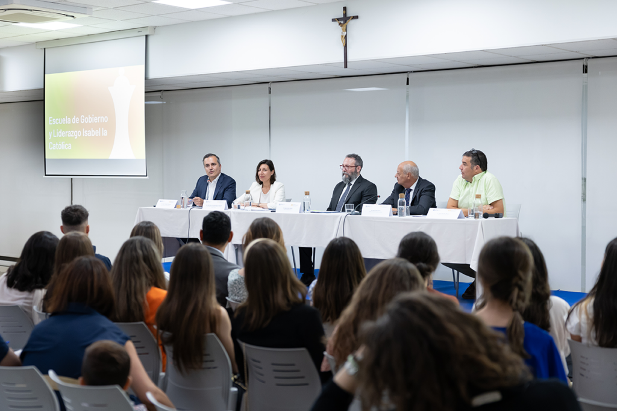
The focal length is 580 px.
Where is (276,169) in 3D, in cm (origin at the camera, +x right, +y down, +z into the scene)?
(-43, -47, 770)

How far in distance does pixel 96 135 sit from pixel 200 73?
1.79 meters

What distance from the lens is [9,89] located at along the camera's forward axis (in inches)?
343

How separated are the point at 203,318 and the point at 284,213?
323 cm

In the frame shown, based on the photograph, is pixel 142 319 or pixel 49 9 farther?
pixel 49 9

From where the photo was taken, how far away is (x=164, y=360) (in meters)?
2.58

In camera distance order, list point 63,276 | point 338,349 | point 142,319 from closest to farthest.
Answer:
point 338,349 → point 63,276 → point 142,319

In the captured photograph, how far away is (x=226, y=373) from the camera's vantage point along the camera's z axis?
7.08ft

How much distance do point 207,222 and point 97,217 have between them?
649 centimetres

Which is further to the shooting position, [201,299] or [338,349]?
[201,299]

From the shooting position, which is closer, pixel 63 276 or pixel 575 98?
pixel 63 276

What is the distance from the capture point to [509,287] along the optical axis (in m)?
1.70

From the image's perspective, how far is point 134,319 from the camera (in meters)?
2.44

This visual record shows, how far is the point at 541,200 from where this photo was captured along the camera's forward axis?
598cm

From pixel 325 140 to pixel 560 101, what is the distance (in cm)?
275

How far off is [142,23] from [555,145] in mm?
4966

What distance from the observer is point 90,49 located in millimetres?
7781

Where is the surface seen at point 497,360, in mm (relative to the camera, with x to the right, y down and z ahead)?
(293, 241, 901)

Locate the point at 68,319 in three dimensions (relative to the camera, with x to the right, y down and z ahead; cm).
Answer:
(-79, 38, 193)

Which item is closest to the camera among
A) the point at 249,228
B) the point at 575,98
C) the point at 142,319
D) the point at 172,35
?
the point at 142,319

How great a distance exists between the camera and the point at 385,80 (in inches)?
268

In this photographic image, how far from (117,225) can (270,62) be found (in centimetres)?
404

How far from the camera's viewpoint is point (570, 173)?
582 centimetres
